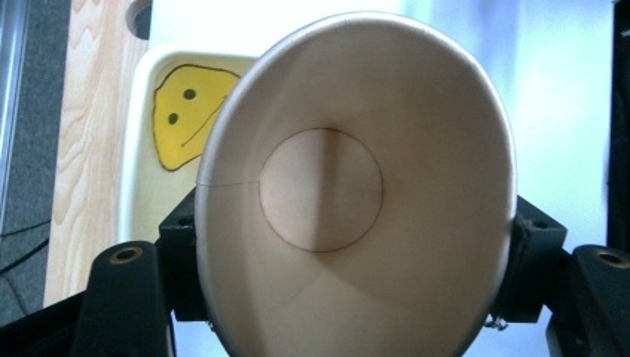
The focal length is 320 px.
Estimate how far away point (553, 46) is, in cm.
35.3
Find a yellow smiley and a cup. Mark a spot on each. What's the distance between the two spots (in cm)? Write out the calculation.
Yellow smiley: pixel (184, 113), depth ≈ 22.7 cm
Cup: pixel (349, 185), depth ≈ 12.2 cm
Offset in the image plane ≈ 11.5 cm
Depth offset = 22.7 - 12.2 = 10.5 cm
Total distance = √(offset in the image plane² + depth offset²) = √(11.5² + 10.5²) = 15.6 cm
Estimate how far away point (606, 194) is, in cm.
34.7
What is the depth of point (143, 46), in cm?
35.7
